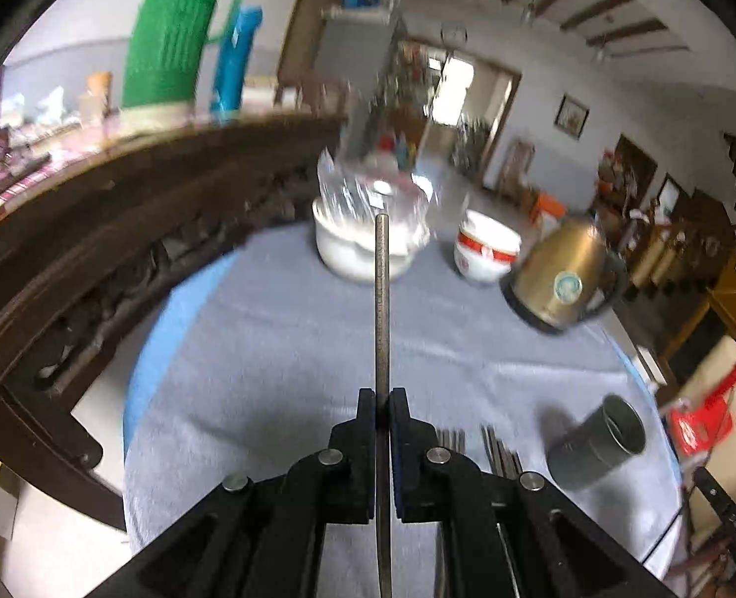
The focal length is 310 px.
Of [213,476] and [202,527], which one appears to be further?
[213,476]

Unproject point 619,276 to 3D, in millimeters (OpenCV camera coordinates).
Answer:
(454, -50, 411)

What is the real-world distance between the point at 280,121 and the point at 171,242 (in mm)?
279

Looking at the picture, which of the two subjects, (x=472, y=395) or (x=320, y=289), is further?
(x=320, y=289)

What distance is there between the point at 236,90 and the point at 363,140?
2529 mm

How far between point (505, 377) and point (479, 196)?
153.69 inches

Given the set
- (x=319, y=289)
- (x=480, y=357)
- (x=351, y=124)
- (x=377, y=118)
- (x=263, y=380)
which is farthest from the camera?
(x=377, y=118)

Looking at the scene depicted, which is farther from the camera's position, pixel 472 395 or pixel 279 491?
pixel 472 395

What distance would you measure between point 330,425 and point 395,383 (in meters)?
0.089

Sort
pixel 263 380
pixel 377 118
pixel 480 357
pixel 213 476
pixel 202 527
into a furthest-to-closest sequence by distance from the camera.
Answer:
1. pixel 377 118
2. pixel 480 357
3. pixel 263 380
4. pixel 213 476
5. pixel 202 527

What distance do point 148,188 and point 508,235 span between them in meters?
0.524

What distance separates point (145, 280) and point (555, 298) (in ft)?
1.944

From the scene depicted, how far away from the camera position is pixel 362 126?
245.9cm

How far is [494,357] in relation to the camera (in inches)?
15.19

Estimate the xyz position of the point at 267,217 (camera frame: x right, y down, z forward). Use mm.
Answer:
(-200, -163, 570)

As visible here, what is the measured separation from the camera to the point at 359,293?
1.402 ft

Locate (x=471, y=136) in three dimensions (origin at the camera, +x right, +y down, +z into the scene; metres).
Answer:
(1.539, -2.479, 3.953)

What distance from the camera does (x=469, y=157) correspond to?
4153 millimetres

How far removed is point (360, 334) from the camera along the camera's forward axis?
14.27 inches

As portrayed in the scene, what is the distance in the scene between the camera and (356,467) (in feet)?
0.238

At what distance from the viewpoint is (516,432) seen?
0.291 metres

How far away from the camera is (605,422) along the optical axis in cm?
20.4

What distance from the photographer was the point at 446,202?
3120 mm
